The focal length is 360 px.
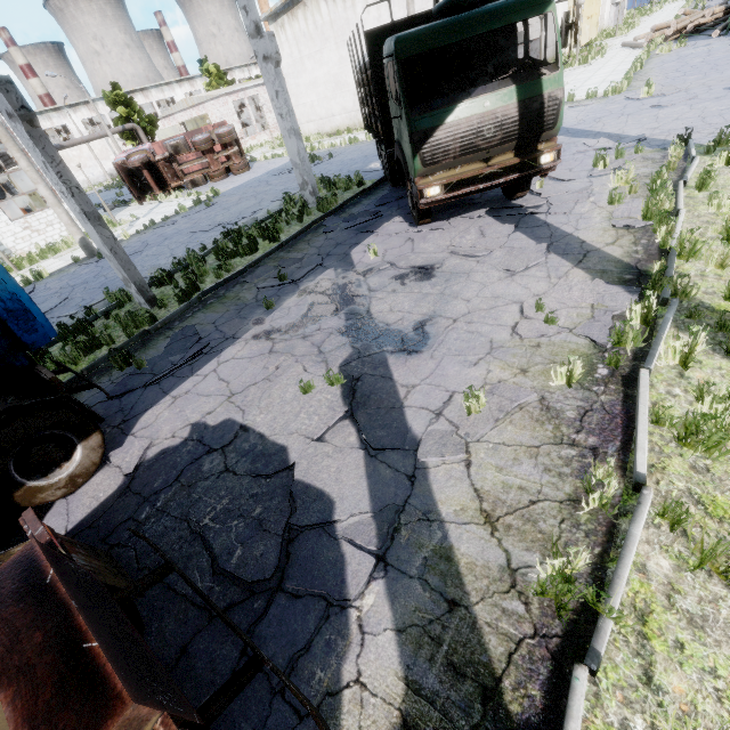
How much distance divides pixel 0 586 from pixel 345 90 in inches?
1291

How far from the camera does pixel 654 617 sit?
8.28 feet

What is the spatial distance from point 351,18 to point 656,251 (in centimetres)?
2781

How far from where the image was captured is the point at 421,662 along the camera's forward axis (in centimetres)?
265

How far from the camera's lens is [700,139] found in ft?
30.0

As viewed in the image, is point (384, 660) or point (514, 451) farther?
point (514, 451)

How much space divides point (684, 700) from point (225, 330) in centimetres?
770

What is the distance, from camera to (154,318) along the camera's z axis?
339 inches

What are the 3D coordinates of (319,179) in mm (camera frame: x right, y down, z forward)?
(-1919, -7895, 15547)

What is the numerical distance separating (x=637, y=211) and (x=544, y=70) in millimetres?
3107

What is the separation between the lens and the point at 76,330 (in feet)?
30.5

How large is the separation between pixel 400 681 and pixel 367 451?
2077 millimetres

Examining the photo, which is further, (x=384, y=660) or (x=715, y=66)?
(x=715, y=66)

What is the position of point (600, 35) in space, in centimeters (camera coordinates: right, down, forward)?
(2246, -3139, 3481)

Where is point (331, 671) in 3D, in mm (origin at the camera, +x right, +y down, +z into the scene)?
(-252, 2298, 2738)

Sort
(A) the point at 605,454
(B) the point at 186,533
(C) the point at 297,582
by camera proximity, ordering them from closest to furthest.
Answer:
(C) the point at 297,582
(A) the point at 605,454
(B) the point at 186,533

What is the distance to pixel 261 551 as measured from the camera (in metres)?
3.51

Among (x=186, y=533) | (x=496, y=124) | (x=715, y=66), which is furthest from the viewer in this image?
(x=715, y=66)

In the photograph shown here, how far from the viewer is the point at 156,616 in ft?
11.1

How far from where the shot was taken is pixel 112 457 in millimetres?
5223

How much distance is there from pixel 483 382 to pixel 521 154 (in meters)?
5.44

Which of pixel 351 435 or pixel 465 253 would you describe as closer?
pixel 351 435

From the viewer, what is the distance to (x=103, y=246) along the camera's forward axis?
28.3ft
